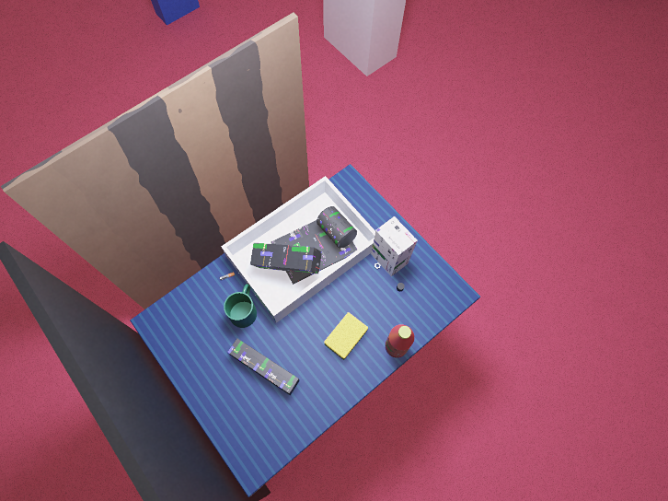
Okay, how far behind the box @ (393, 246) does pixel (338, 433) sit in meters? Subtracting the depth of the box @ (393, 246) from that of pixel (338, 433) gives 0.57 metres.
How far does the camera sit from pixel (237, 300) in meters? Seen from the camera, pixel (237, 300) lies at a depth of 1.41 metres.
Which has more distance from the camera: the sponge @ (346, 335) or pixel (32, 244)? Between pixel (32, 244) and the sponge @ (346, 335), the more distant from the lens is pixel (32, 244).
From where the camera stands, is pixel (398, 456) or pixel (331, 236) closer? Looking at pixel (398, 456) and pixel (331, 236), what sits nearer the lens is pixel (331, 236).
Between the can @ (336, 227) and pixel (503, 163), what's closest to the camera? When the can @ (336, 227) and pixel (503, 163) are compared by distance to the camera, the closer is the can @ (336, 227).
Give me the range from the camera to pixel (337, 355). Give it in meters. Along the camera's viewing axis, pixel (337, 355) is 1.38 metres out.
